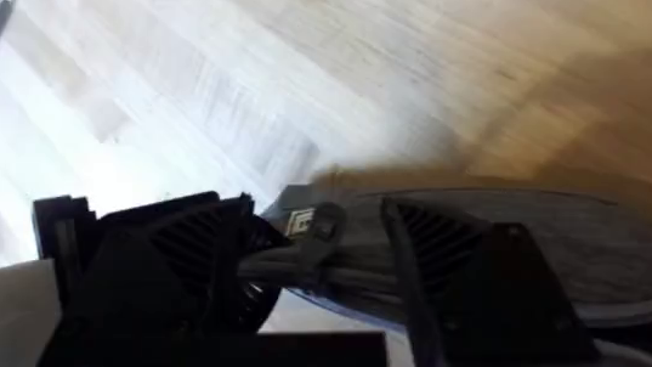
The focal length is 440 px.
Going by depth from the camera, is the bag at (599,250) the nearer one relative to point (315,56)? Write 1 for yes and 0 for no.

1

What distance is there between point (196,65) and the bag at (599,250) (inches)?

11.9

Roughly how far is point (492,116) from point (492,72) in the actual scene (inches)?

1.0

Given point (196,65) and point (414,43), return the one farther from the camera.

point (196,65)

